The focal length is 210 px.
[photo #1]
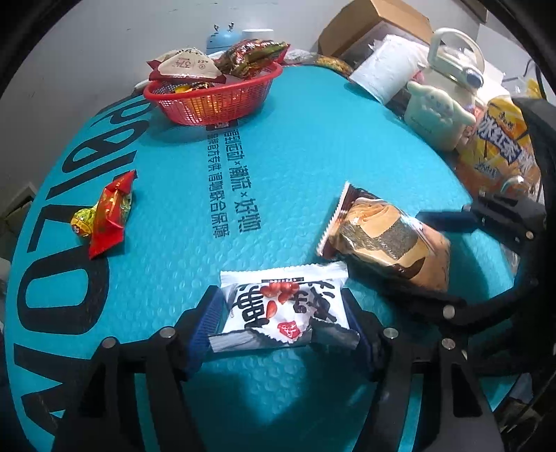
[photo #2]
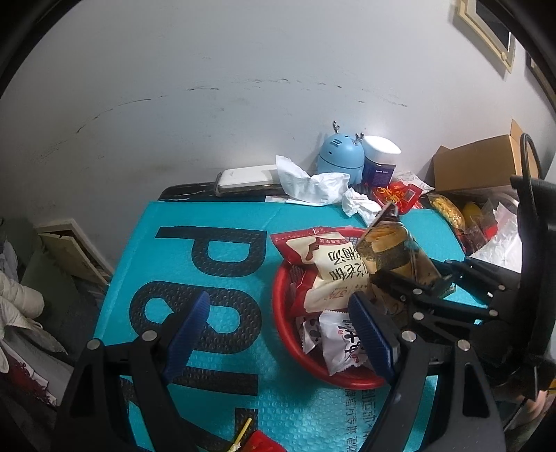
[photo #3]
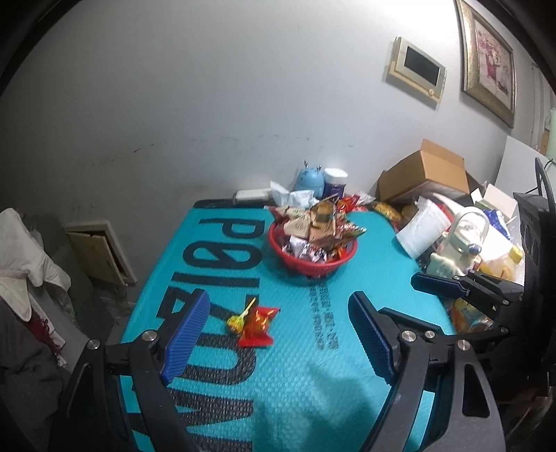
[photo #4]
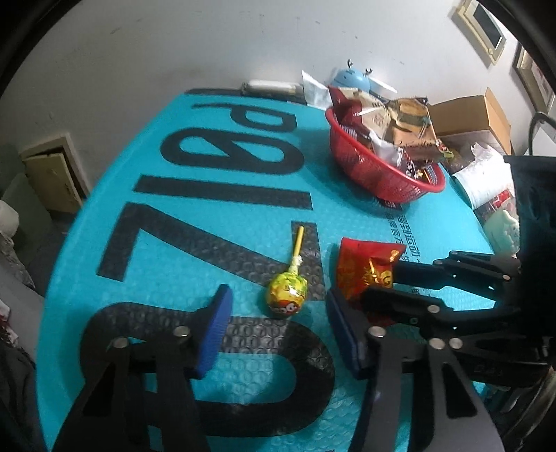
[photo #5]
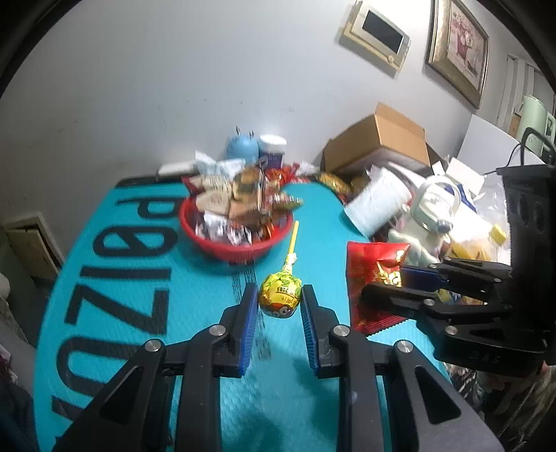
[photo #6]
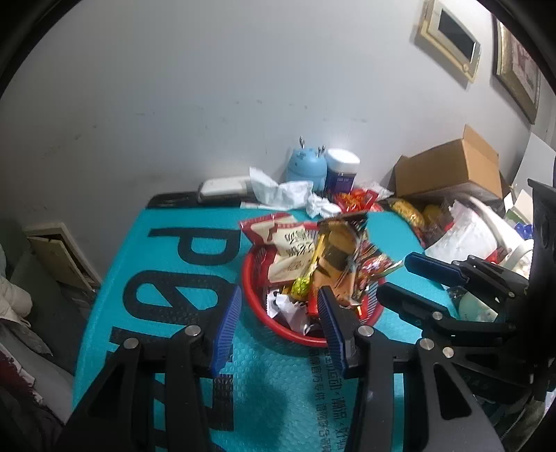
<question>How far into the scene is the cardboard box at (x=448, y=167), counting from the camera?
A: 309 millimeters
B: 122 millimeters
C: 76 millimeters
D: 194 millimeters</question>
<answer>A</answer>
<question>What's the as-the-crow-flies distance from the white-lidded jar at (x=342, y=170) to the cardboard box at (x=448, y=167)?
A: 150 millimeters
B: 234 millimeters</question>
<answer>B</answer>
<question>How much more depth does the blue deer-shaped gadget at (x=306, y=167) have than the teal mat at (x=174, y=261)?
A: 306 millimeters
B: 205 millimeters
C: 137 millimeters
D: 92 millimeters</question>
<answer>D</answer>
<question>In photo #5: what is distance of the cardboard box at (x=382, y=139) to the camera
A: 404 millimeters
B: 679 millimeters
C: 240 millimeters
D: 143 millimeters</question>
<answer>A</answer>
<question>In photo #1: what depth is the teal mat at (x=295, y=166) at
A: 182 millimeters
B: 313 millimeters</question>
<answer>A</answer>
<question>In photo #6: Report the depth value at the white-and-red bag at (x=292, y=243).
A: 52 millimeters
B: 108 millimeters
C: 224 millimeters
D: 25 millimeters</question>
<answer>C</answer>
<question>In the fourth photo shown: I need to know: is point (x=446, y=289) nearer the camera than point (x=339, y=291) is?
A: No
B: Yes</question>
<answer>A</answer>
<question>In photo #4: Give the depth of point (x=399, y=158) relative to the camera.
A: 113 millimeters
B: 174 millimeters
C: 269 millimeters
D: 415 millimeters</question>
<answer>B</answer>
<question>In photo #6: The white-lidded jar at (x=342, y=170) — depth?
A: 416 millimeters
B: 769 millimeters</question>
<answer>A</answer>
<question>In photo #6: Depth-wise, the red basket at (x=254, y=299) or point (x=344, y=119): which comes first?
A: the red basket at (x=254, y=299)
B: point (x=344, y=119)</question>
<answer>A</answer>
